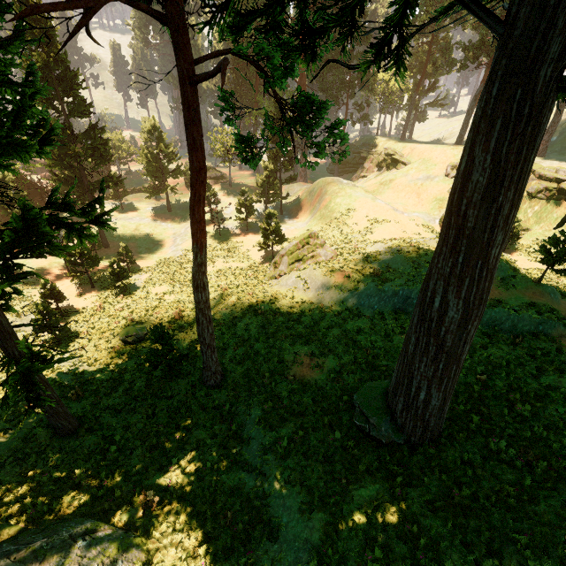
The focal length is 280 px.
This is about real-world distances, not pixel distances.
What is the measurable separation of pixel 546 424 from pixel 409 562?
716 cm

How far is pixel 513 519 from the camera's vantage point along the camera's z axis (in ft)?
24.5

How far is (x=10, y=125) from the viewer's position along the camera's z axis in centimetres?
702

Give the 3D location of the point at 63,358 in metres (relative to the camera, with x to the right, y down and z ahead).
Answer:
(-6.69, 2.30, 8.62)

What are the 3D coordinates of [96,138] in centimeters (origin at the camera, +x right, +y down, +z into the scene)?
(-1993, -1548, 3030)

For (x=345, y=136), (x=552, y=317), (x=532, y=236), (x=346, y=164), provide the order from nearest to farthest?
(x=345, y=136), (x=552, y=317), (x=532, y=236), (x=346, y=164)

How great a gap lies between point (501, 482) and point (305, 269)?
16867mm

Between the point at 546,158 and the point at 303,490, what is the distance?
4927 cm

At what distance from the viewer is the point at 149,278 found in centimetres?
2906

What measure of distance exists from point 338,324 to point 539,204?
29.3 metres

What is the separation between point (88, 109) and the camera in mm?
29188

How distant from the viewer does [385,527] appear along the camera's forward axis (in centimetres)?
753

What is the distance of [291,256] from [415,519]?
19.2m

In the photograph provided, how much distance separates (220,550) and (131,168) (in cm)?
8313

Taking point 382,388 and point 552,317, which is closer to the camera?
point 382,388

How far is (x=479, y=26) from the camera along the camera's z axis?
139ft

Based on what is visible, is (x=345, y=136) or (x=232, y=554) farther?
(x=345, y=136)

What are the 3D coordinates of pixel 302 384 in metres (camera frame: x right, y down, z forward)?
(0.92, 4.67, 13.05)

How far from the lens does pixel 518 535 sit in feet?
23.4

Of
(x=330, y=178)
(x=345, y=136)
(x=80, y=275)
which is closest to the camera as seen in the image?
(x=345, y=136)

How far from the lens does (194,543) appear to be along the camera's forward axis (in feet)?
26.4

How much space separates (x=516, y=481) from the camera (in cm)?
843

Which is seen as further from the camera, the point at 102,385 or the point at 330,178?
the point at 330,178
